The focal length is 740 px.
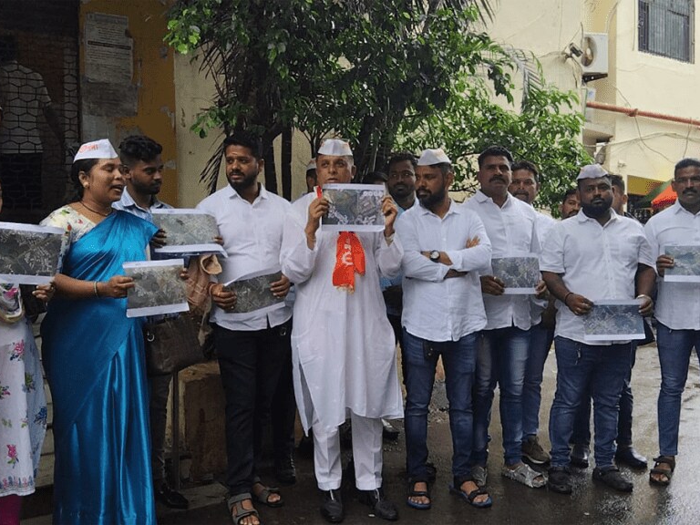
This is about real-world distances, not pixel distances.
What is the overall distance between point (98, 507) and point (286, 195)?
11.1 feet

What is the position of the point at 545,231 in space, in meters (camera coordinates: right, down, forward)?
(1.42, -0.23, 5.35)

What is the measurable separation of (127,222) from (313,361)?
1240 millimetres

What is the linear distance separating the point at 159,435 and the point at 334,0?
287 centimetres

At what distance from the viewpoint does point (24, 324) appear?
340 centimetres

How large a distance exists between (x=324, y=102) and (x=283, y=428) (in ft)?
7.22

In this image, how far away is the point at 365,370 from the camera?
4117 millimetres

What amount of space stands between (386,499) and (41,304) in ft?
7.40

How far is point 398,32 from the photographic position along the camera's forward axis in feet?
15.5

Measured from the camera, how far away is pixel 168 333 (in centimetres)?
380

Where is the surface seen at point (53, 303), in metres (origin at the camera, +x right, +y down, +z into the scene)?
(-1.43, 0.20, 3.55)

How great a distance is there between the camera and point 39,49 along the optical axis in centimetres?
577

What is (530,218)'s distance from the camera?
5.17 m

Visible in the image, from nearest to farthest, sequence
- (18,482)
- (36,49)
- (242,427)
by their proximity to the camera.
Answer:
(18,482) → (242,427) → (36,49)

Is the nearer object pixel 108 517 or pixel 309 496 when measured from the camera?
pixel 108 517

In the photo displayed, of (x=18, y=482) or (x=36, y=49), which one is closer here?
(x=18, y=482)

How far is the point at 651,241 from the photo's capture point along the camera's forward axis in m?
4.93

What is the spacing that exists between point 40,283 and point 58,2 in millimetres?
3506

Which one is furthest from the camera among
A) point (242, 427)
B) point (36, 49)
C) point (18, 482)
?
point (36, 49)

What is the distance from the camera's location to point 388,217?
4022mm

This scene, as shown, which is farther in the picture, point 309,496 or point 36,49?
point 36,49

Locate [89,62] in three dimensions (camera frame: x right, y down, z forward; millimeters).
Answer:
(-2079, -1599, 5889)

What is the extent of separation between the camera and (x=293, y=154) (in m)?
7.41
